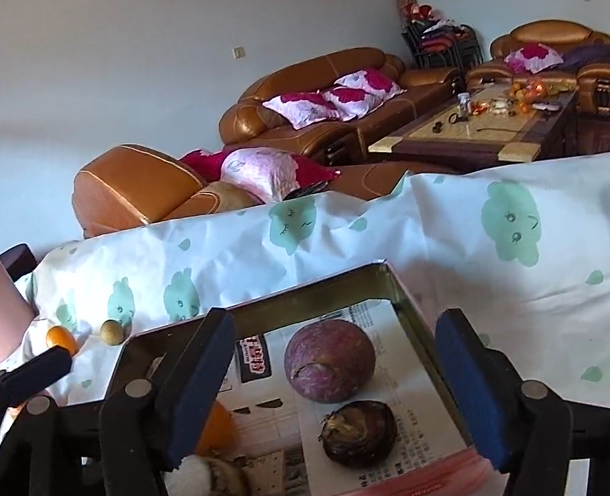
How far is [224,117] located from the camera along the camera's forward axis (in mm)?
2633

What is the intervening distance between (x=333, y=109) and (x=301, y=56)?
996 mm

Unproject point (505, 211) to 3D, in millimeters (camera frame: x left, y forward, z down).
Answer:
(-142, 235, -24)

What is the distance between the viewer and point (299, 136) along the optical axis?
208.9 cm

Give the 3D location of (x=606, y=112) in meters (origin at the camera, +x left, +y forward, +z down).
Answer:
(-2.412, 2.087, -1.048)

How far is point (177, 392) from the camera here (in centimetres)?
7.6

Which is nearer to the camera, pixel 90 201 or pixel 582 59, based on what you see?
pixel 90 201

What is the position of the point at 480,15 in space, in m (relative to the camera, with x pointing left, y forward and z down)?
(-1.936, 3.180, -2.576)

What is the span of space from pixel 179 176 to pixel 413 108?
2026 millimetres

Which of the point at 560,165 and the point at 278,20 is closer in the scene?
the point at 560,165

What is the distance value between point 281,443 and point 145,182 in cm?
120.4

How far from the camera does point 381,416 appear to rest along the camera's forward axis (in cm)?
16.6

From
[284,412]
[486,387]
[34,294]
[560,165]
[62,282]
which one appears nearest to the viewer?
[486,387]

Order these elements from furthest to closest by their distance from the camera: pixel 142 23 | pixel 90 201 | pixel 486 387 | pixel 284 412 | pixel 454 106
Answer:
1. pixel 142 23
2. pixel 454 106
3. pixel 90 201
4. pixel 284 412
5. pixel 486 387

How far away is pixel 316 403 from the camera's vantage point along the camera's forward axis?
0.696 ft

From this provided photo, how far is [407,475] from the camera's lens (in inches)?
4.49

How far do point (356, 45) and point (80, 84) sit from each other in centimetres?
269.3

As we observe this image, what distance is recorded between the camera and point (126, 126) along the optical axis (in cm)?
220.2

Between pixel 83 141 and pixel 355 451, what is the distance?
8.218 feet

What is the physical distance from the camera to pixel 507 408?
0.218 ft

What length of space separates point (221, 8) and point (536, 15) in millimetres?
3189

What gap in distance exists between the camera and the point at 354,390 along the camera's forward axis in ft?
0.62

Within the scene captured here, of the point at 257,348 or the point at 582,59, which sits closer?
the point at 257,348
